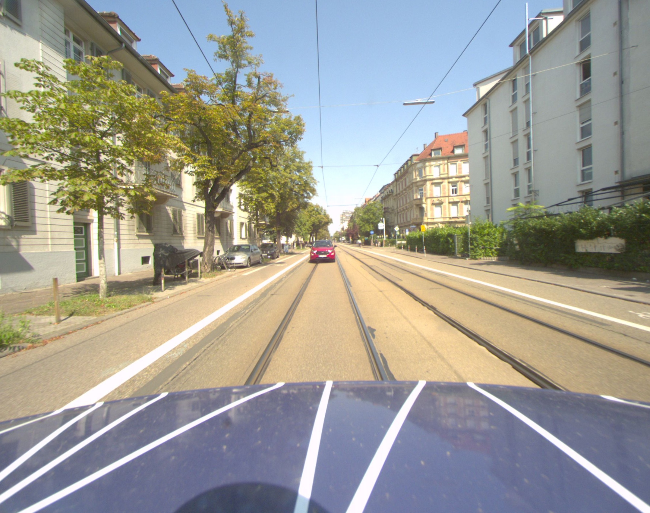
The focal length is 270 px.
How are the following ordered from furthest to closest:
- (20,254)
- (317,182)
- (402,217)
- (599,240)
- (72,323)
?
(402,217), (317,182), (599,240), (20,254), (72,323)

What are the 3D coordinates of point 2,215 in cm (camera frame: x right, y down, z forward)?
(-976, -126, 843)

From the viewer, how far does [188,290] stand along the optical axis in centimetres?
1014

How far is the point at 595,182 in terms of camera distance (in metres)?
15.9

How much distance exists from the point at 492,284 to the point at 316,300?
6.78 m

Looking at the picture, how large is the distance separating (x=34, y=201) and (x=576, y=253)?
66.4 feet

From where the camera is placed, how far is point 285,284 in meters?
10.6

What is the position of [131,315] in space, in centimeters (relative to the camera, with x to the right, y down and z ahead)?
(-471, 143, 686)

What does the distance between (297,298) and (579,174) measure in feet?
66.4

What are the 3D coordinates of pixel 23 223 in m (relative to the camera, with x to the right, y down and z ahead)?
(-9.65, -1.06, 8.92)

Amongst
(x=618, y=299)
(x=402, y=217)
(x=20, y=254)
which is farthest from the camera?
(x=402, y=217)

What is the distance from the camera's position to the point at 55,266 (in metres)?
10.1

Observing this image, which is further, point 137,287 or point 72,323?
point 137,287

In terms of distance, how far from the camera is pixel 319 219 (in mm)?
73305

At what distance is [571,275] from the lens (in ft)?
36.2

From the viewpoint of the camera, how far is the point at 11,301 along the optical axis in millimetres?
8202

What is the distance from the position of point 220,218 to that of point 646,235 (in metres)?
26.2

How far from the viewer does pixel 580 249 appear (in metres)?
10.9

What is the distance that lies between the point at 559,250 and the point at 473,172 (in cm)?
2087

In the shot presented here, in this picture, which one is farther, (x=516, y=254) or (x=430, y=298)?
(x=516, y=254)

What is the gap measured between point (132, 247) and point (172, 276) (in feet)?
17.5

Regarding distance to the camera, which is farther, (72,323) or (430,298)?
(430,298)

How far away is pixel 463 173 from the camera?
150ft
